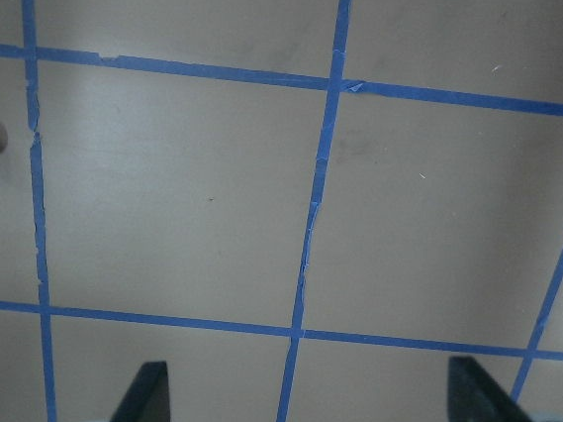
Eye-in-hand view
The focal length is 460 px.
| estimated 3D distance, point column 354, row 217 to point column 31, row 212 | 0.287 m |
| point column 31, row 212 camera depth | 0.402 m |
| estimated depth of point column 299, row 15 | 0.352 m |
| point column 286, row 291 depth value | 0.436 m |
